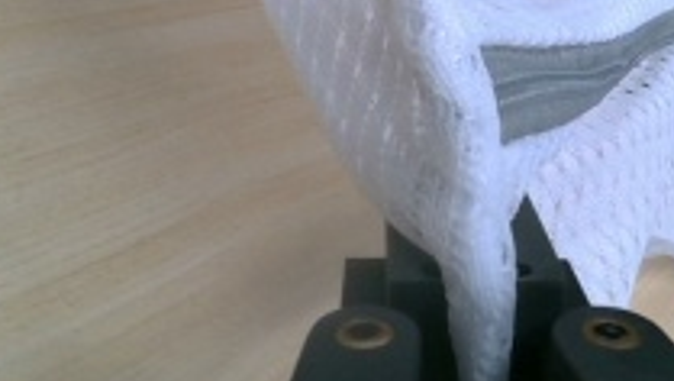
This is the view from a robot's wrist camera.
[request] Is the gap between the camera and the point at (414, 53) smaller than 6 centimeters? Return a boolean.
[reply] False
